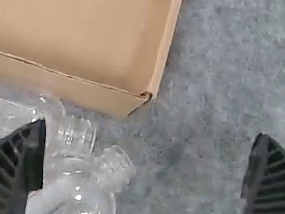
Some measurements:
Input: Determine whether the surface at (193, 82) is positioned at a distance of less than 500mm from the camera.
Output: Yes
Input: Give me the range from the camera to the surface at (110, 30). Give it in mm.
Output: 252mm
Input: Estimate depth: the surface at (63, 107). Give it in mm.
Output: 231mm
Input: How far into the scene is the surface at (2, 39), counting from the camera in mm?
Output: 236mm
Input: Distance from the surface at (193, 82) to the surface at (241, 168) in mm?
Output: 53mm
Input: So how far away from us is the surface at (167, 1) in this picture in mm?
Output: 217mm
